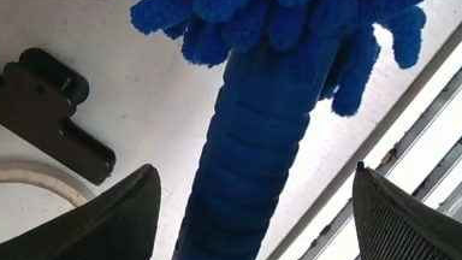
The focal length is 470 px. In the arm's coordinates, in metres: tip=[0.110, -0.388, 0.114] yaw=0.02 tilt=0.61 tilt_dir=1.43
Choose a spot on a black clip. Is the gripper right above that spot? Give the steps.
Black clip: pixel (36, 95)
Going straight down, the gripper lands at: (254, 176)
Error right in the picture ≈ -0.093 m
Error up in the picture ≈ 0.008 m
Picture right, in the arm's axes = (cos(yaw), sin(yaw)) = (cos(0.02), sin(0.02)) = (1.000, 0.020)
Picture up, in the arm's axes = (-sin(yaw), cos(yaw)) = (-0.020, 1.000)
Move = error right × picture right + error up × picture up = -0.093 × (1.000, 0.020) + 0.008 × (-0.020, 1.000) = (-0.093, 0.006) m
New position = tip + move = (0.110, -0.388) + (-0.093, 0.006) = (0.017, -0.382) m
Distance to move = √((-0.093)² + 0.006²) = 0.093 m
Lined up (within 0.02 m)? 0.093 ≥ 0.02, so no
